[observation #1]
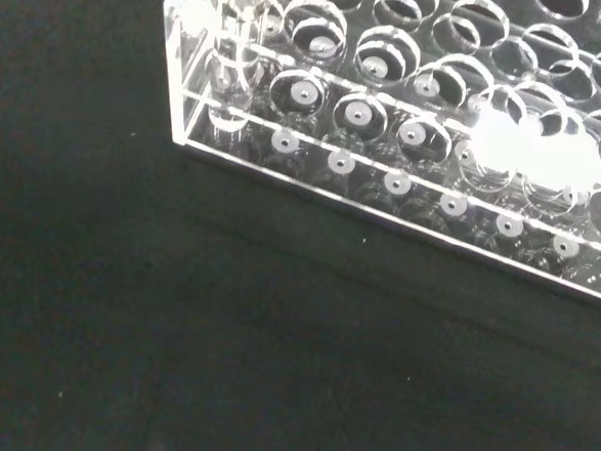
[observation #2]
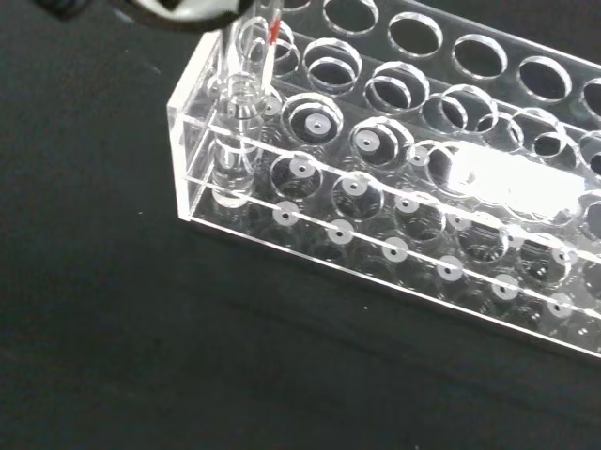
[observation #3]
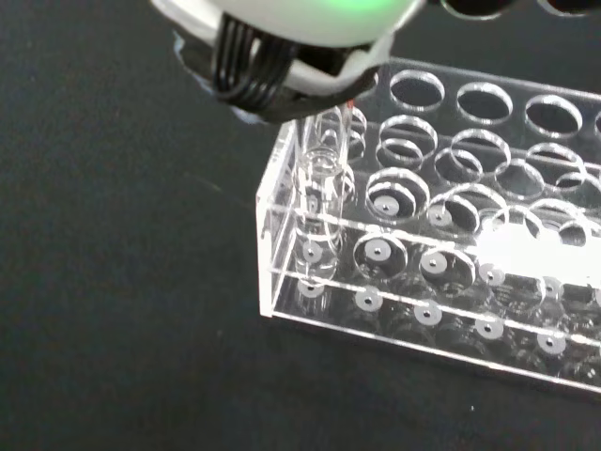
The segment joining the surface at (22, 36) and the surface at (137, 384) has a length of 221 millimetres.
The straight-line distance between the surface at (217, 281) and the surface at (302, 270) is 46 millimetres.
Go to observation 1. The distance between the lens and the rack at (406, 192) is 253 millimetres.
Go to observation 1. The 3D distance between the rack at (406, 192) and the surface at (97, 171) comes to 120 millimetres.
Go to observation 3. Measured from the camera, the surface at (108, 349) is 220 millimetres away.
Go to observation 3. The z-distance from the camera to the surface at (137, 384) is 213 millimetres.
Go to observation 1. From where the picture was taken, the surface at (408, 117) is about 221 millimetres away.
